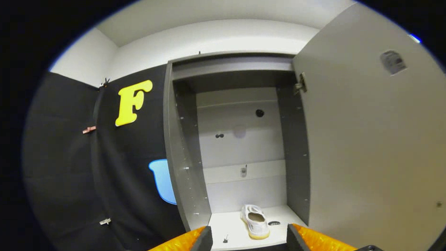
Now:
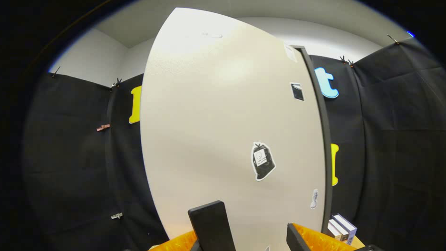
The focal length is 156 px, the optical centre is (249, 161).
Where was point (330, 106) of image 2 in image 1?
hidden
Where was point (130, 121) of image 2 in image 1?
[117, 123]
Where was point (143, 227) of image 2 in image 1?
[131, 232]
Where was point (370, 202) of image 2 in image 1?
hidden
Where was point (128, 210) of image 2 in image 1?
[116, 216]
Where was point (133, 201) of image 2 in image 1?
[120, 206]
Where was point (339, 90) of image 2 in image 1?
hidden
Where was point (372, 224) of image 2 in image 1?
hidden
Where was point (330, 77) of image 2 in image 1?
hidden
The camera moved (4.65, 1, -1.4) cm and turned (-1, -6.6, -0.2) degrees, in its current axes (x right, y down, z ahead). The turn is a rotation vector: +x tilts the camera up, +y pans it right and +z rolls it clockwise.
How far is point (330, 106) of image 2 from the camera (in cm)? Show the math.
In image 1: hidden, so can't triangulate
Estimated depth ≈ 73.4 cm
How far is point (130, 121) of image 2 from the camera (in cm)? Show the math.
In image 1: (117, 123)
Lens distortion: too large to triangulate
Estimated depth ≈ 72.1 cm
